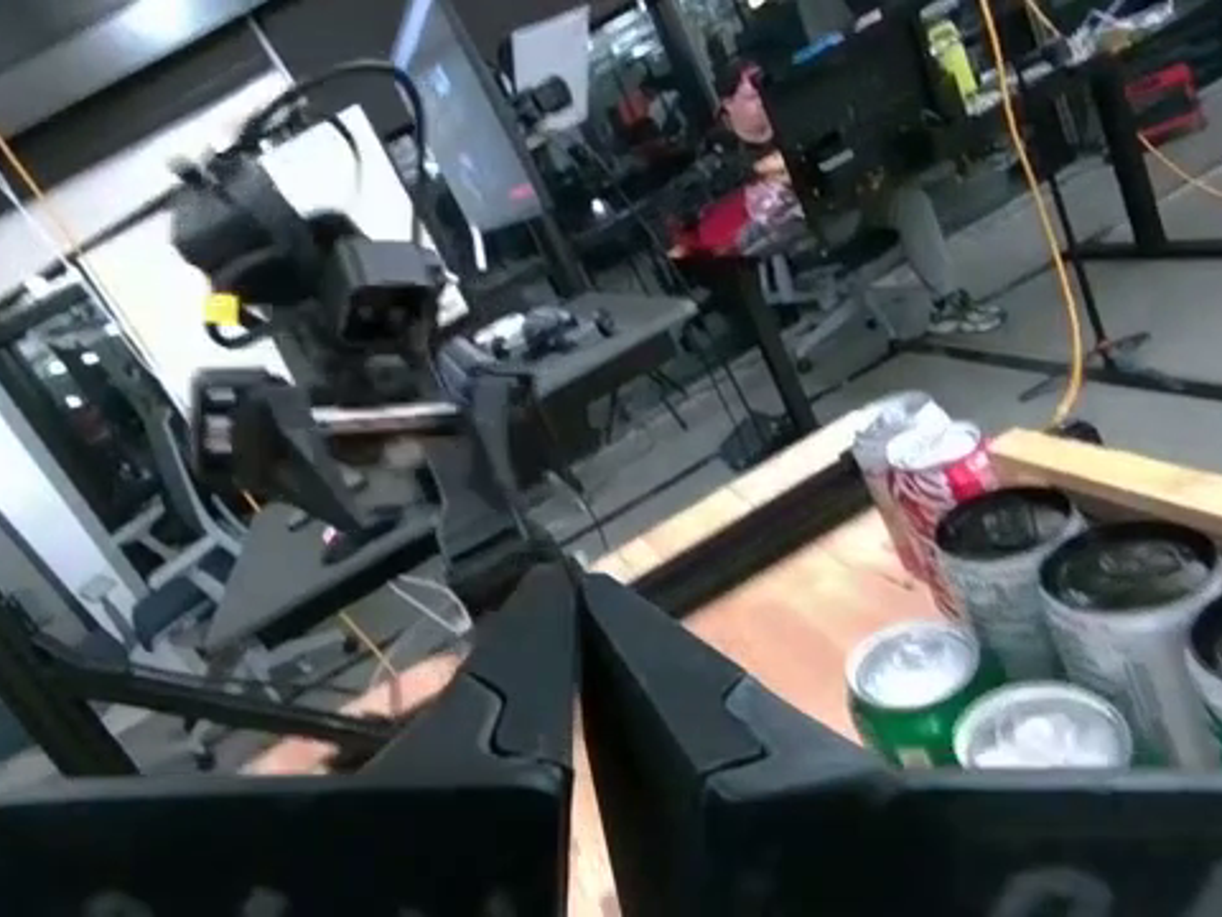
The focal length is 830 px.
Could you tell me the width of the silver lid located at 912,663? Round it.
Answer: 5 cm
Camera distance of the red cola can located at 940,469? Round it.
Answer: 48 cm
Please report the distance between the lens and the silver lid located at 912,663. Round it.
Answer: 35 cm
